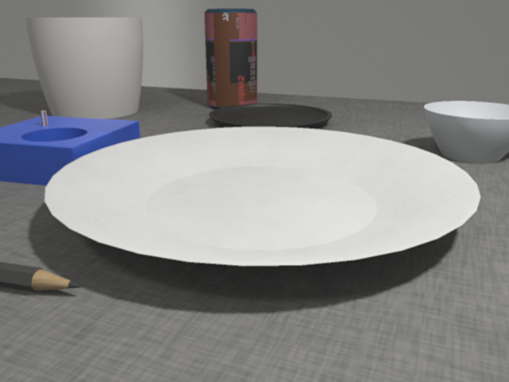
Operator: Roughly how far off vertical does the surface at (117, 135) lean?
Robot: Roughly 1°
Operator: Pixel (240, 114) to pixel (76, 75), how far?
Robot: Roughly 18.9 cm
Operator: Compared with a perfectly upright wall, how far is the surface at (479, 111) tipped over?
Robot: Roughly 20°
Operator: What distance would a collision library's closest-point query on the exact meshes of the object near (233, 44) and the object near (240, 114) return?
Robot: Roughly 1.4 cm
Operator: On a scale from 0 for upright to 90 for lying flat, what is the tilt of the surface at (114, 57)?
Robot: Roughly 5°
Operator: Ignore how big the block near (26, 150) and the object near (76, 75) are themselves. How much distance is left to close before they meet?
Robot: Roughly 11.9 cm
